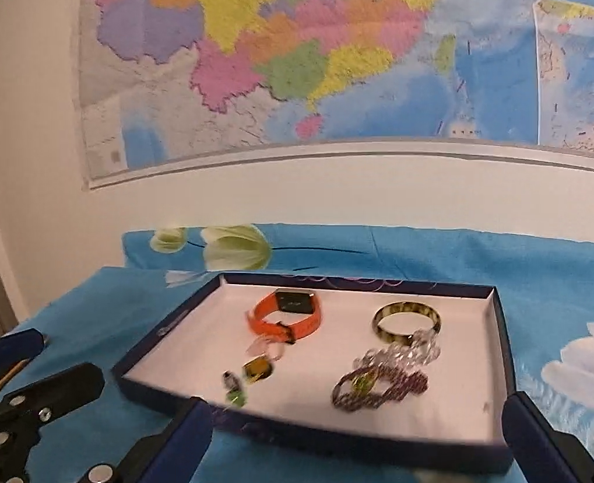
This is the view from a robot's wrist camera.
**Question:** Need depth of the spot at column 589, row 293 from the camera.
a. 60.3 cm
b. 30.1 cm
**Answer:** b

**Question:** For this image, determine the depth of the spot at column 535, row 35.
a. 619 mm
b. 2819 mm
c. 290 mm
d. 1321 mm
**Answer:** c

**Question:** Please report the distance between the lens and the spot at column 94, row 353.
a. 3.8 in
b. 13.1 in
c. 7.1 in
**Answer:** b

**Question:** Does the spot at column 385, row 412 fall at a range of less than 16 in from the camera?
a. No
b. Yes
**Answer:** b

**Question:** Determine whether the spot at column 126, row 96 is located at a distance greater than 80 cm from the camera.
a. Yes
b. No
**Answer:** b

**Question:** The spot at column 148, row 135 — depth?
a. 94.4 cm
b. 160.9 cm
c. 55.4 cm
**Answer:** c

